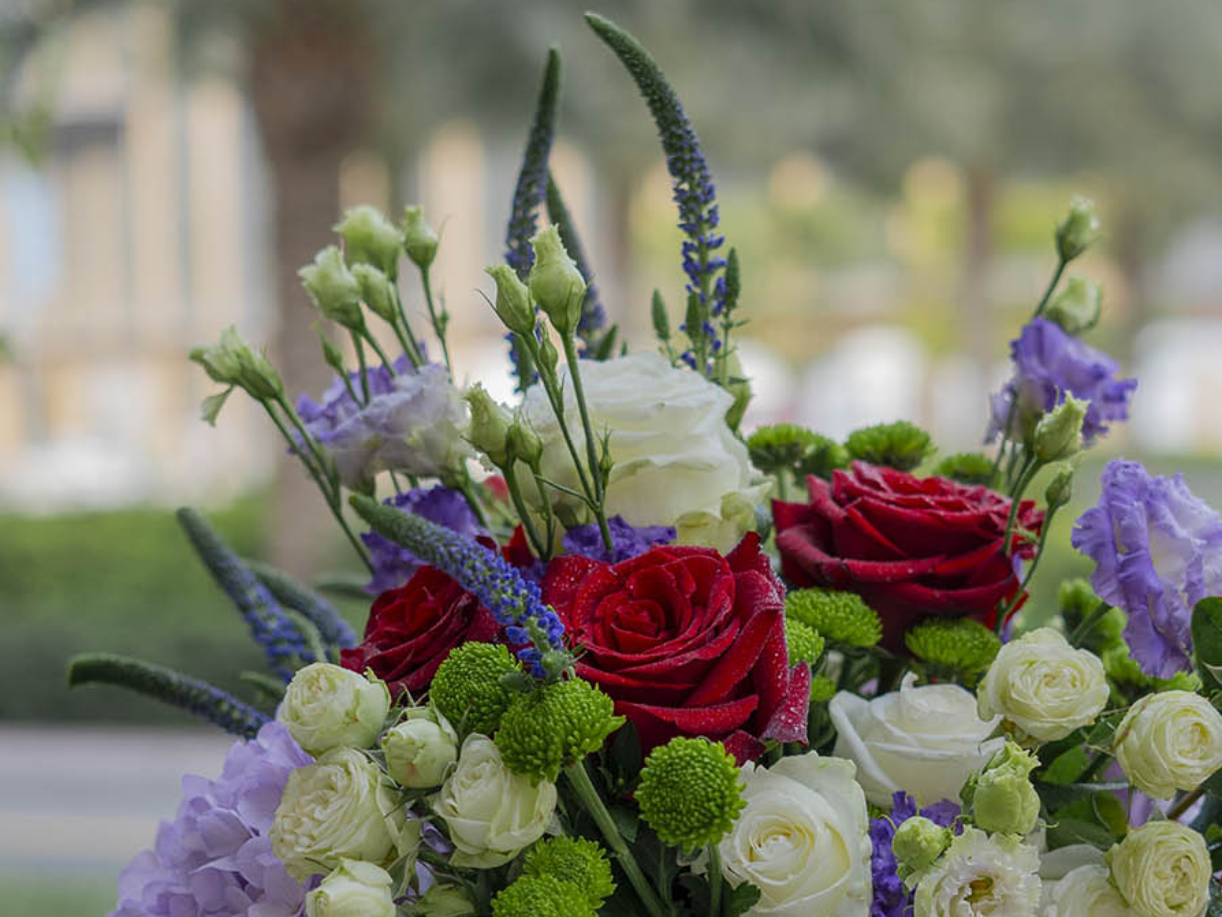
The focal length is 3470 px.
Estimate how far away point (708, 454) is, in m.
1.05
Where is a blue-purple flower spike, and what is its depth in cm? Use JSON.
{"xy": [686, 185], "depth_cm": 107.7}
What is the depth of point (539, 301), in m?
1.01
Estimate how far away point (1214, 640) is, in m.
1.05
